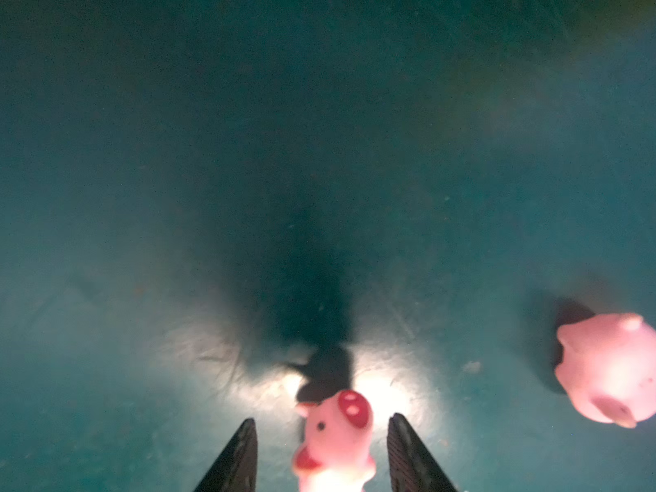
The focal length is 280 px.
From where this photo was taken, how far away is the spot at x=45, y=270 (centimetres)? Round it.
10
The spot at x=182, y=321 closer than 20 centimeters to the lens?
Yes.
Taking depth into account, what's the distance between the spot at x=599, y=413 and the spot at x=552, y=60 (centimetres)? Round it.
13
